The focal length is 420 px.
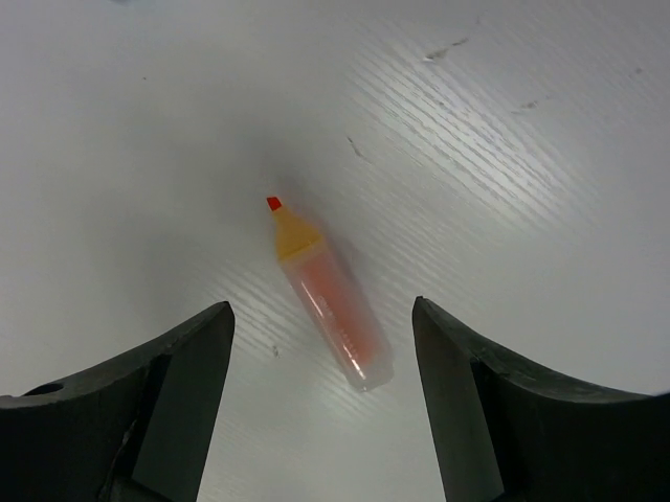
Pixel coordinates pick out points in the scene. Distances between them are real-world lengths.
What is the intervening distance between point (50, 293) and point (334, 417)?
0.157 meters

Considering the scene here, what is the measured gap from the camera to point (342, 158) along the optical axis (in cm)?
18.3

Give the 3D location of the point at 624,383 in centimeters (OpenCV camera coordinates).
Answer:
(14.8, 6.7, 21.1)

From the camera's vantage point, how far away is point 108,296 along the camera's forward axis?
0.666 feet

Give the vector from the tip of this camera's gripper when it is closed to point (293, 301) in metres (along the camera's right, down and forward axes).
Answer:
(-0.016, 0.004, 0.053)

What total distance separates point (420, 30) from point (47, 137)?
168 mm

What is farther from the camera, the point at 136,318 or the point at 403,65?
the point at 136,318

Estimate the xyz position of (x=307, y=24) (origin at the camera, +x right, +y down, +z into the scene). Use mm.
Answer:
(-12, -94, 168)

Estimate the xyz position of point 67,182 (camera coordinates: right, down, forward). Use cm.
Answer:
(-12.3, -3.3, 18.8)

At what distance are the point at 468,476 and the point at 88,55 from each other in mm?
205

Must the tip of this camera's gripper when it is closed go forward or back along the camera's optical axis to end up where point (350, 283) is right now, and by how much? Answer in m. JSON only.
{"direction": "forward", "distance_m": 0.048}

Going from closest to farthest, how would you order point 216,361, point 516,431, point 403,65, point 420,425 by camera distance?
point 516,431 → point 216,361 → point 403,65 → point 420,425

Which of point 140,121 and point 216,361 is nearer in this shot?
point 216,361

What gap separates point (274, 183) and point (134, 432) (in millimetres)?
127

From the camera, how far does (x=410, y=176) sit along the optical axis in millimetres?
184

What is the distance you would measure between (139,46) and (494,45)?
0.148 meters

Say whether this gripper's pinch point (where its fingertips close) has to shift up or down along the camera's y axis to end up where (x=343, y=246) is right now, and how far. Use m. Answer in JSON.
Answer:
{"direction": "up", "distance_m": 0.023}

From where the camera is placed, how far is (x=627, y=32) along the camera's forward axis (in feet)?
0.547

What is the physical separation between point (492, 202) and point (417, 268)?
4.5 cm

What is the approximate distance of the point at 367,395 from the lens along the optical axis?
21.6 centimetres

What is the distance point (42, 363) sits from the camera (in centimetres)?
21.4

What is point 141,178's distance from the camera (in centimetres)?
18.7

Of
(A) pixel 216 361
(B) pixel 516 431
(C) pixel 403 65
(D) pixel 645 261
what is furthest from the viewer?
(D) pixel 645 261

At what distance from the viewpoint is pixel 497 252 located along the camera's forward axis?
193mm

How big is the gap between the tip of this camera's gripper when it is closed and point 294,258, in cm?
4.2

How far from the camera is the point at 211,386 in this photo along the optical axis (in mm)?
122

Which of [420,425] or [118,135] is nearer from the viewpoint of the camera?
[118,135]
